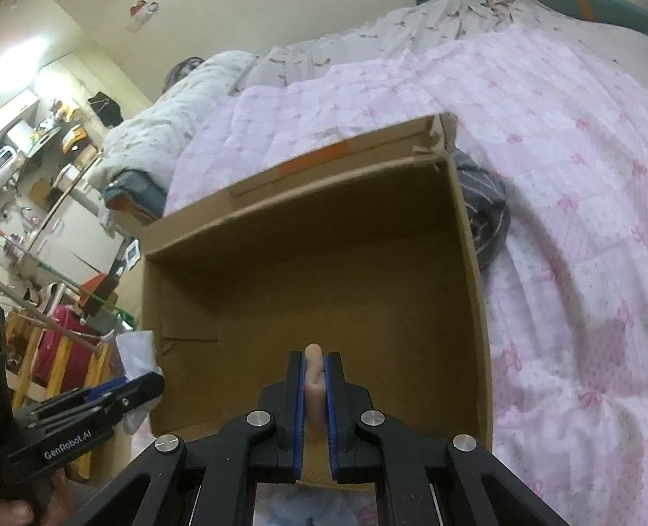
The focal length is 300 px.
Question: How much further from the lens than pixel [546, 306] is pixel [533, 107]?
Answer: about 12.0 centimeters

Question: Between pixel [89, 150] and pixel [310, 327], what's closest to the camera?
Answer: pixel [310, 327]

Question: Along the viewing direction, how far away is pixel [136, 338]?
Answer: about 18.2 centimeters

